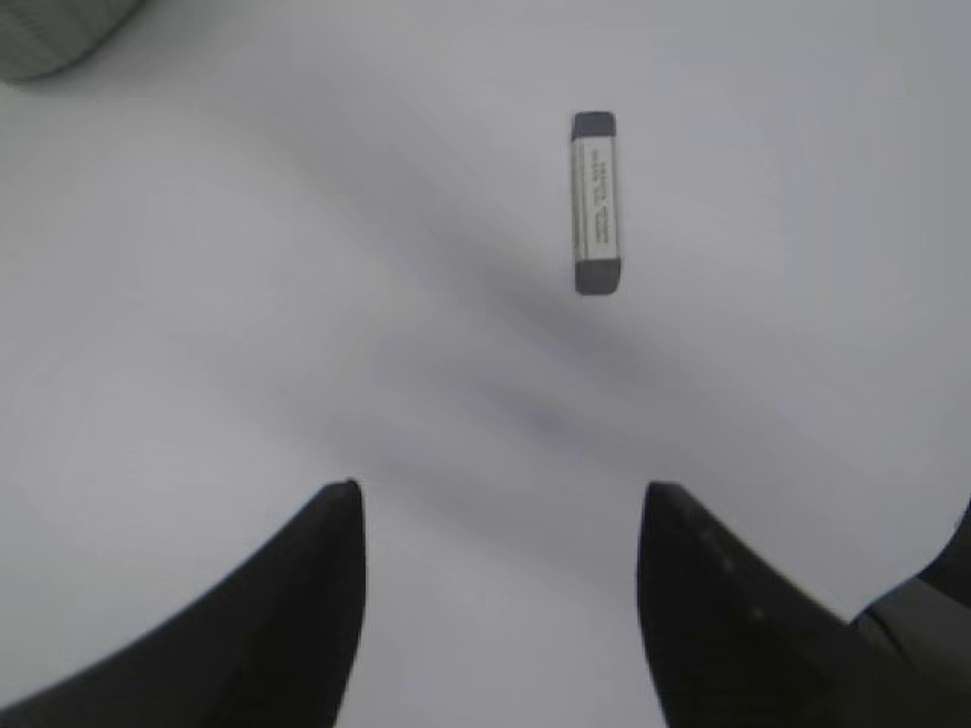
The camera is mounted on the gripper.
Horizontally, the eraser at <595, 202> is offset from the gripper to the right.
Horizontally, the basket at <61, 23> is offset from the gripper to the left.
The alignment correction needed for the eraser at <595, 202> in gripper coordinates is 1.4 in to the right and 0.9 in up.
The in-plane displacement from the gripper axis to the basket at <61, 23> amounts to 5.2 in to the left and 3.3 in up.
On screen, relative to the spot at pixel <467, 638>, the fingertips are higher.
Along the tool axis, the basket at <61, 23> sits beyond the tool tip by 5.8 in.
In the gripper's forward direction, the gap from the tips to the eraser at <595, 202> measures 6.8 in.
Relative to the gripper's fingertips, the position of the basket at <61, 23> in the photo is higher.
